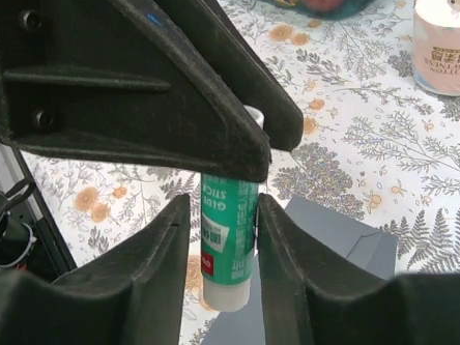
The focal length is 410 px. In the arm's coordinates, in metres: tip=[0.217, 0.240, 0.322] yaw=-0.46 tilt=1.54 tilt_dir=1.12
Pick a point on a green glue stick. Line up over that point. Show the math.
Green glue stick: pixel (228, 198)
Where the gripper would land: (223, 203)
Gap right in the image ~ 0.008 m
Gap up in the image ~ -0.010 m
Image right, in the arm's axes = (cos(yaw), sin(yaw)) = (cos(-0.46), sin(-0.46)) = (0.896, -0.444)
Image up, in the arm's axes = (-sin(yaw), cos(yaw)) = (0.444, 0.896)
Move = gap right * image right + gap up * image up = 0.008 * (0.896, -0.444) + (-0.010) * (0.444, 0.896) = (0.003, -0.013) m
Target = tip + move = (0.217, 0.240) + (0.003, -0.013) = (0.220, 0.227) m
Length of the move = sqrt(0.003**2 + (-0.013)**2) = 0.013 m
Lined up to begin with (within 0.02 m)? 0.013 < 0.02, so yes
